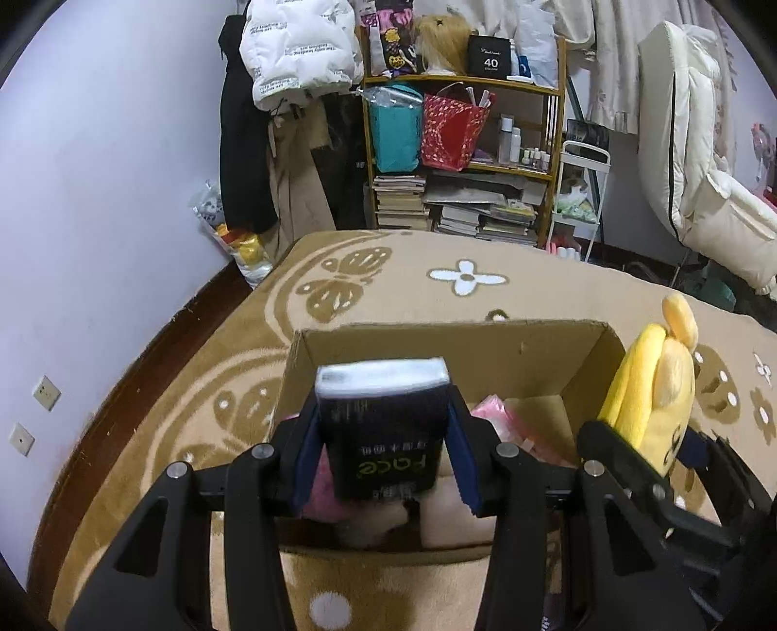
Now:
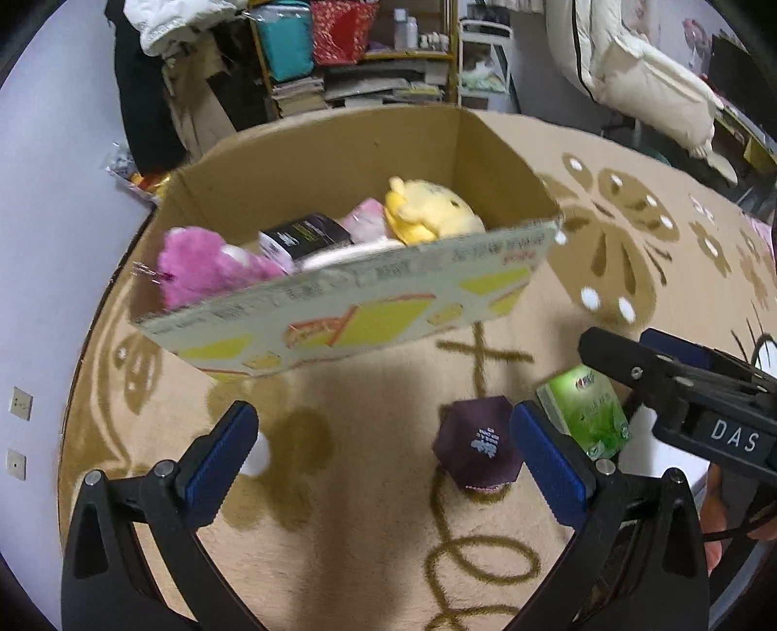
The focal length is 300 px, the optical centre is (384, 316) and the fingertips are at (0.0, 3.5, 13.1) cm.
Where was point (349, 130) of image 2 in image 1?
[500, 336]
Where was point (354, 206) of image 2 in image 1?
[478, 399]
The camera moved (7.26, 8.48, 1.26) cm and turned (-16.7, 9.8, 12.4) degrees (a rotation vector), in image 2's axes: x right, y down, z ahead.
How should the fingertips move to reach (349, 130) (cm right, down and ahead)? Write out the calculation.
Same point in image 1: (500, 336)
Lens distortion: too large to triangulate
Depth ≈ 19.9 cm
Right of the camera ≈ -2.7 cm
Down from the camera ≈ -14.5 cm
From the fingertips = (right, down, depth) - fingertips = (-2.7, -14.5, 19.9) - (0.0, 3.5, 13.1) = (-2.7, -18.0, 6.8) cm
Between the fingers? no
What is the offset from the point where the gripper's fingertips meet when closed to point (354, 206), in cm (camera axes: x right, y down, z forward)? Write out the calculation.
Same point in image 1: (478, 399)
Lens distortion: too large to triangulate
Depth ≈ 26.6 cm
Right of the camera ≈ -2.8 cm
Down from the camera ≈ -10.3 cm
From the fingertips = (right, down, depth) - fingertips = (-2.8, -10.3, 26.6) - (0.0, 3.5, 13.1) = (-2.8, -13.8, 13.5) cm
Between the fingers? no
